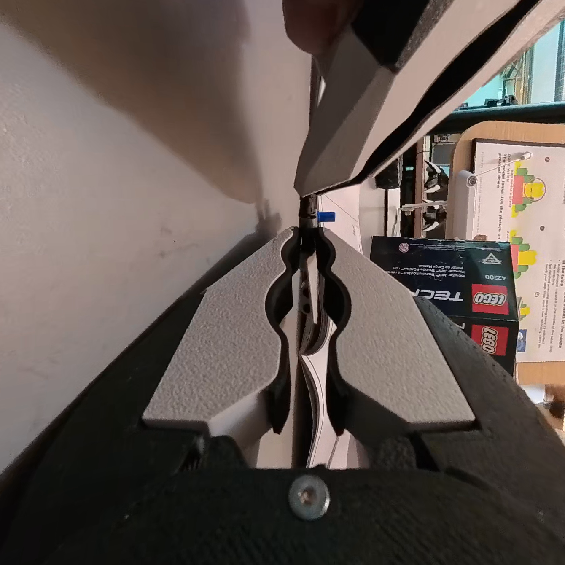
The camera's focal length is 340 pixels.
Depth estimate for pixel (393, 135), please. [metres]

Approx. 0.108 m

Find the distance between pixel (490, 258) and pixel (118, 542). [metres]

Approx. 0.363 m

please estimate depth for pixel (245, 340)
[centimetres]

Approx. 8.2 cm

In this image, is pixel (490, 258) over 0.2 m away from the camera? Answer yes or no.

Yes

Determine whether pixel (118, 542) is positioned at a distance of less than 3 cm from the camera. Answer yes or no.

No

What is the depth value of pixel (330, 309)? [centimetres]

Approx. 10.7 cm

